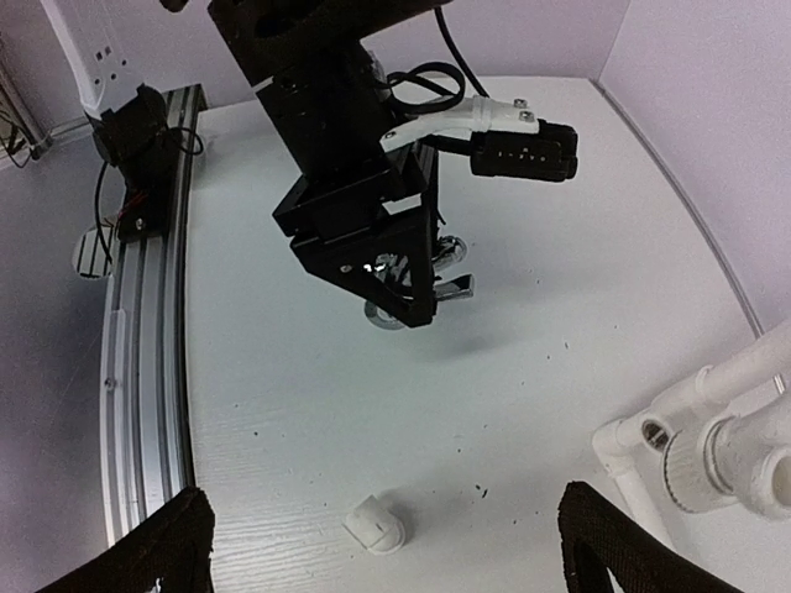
Q1. How far off are the gripper fingertips from the pipe located at x=717, y=433?
A) 17 mm
B) 64 mm
C) 33 mm
D) 124 mm
A1. D)

